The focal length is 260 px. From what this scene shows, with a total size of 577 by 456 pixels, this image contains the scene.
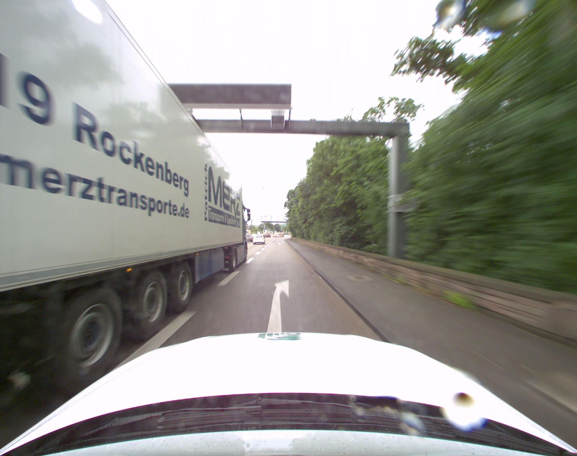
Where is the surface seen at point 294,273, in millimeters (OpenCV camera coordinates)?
(201, 1741, 10163)

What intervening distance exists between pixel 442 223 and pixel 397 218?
245cm

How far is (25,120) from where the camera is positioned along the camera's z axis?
1.81 metres

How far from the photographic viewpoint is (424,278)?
646 centimetres

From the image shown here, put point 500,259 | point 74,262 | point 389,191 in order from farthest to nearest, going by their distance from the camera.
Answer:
point 389,191, point 500,259, point 74,262

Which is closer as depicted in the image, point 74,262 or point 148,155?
point 74,262

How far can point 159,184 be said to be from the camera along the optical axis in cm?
391

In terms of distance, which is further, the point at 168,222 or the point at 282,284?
the point at 282,284

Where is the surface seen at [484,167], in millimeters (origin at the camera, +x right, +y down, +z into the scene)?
(4229, -1293, 5964)

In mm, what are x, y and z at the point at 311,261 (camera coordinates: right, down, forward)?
(1138, 1703, 13606)

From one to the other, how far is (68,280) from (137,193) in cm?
155

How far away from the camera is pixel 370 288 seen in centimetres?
688

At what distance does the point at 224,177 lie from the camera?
8.81 m

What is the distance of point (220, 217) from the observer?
796 cm

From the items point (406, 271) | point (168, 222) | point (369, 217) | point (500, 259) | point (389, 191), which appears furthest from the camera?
point (369, 217)

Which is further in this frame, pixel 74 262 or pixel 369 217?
pixel 369 217

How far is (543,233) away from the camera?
4180 millimetres

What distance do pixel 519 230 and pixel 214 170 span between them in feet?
22.9

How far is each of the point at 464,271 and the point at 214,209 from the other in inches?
240

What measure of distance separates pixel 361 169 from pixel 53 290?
47.2 feet

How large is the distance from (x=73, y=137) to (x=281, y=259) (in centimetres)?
1363

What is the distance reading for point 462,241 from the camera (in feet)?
21.3

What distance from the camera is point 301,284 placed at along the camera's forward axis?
7.99m
